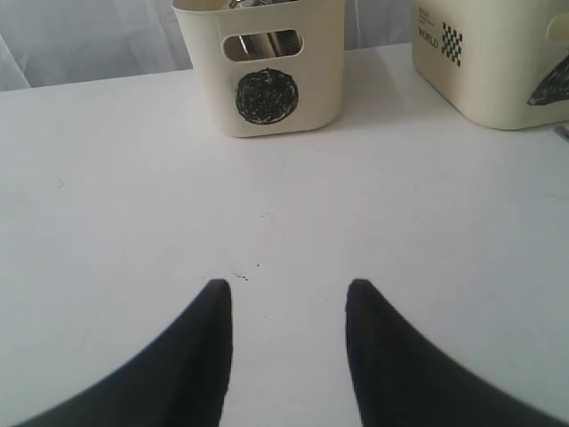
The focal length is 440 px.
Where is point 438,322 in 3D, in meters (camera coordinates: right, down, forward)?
(0.100, 0.083, 0.283)

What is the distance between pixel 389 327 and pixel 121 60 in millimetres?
770

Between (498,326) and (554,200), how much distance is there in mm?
147

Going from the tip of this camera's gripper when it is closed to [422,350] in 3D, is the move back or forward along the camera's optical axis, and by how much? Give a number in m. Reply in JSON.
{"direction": "back", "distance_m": 0.037}

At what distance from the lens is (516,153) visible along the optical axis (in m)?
0.42

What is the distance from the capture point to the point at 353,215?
376 millimetres

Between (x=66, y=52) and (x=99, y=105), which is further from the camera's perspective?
(x=66, y=52)

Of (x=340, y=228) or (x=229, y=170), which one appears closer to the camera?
(x=340, y=228)

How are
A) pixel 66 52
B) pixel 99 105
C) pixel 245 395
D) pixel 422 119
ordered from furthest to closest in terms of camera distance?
1. pixel 66 52
2. pixel 99 105
3. pixel 422 119
4. pixel 245 395

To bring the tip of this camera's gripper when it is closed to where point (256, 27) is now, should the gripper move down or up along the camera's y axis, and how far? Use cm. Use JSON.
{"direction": "up", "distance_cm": 18.5}

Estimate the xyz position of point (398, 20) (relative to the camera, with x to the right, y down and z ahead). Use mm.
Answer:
(188, -284, 720)

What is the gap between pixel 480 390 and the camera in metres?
0.07

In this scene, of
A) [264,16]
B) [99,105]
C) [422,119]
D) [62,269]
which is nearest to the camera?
[62,269]

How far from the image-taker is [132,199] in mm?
433

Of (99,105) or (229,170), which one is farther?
(99,105)

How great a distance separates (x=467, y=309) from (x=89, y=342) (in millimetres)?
253

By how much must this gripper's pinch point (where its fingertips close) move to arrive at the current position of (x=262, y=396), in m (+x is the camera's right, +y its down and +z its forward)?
(-0.014, 0.086, 0.136)

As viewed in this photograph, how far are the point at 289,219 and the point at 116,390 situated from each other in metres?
0.31

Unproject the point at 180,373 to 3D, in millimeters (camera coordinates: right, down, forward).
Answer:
(-17, 30, 74)

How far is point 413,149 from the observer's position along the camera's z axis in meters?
0.45

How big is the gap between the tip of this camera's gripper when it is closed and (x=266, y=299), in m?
0.20

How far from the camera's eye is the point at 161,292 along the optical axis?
0.33 meters

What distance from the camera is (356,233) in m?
0.36

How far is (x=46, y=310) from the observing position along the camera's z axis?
328 mm

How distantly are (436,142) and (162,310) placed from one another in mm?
311

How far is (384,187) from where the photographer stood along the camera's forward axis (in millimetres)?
402

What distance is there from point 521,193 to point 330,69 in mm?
216
